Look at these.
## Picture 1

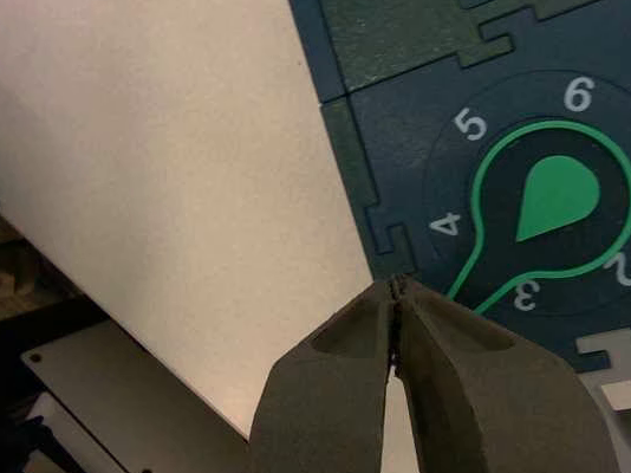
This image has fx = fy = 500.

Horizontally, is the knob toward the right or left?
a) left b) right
b) right
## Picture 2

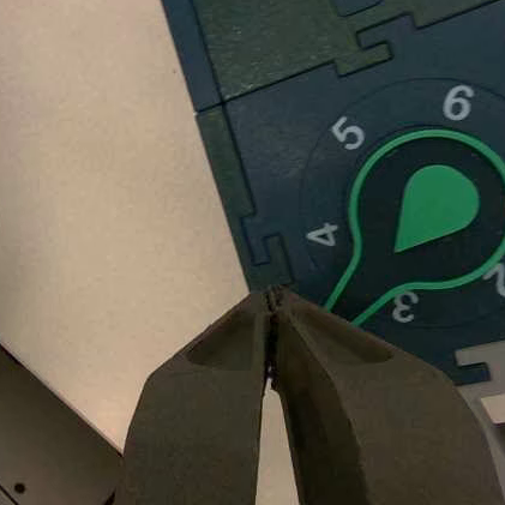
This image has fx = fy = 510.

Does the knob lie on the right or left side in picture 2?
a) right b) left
a) right
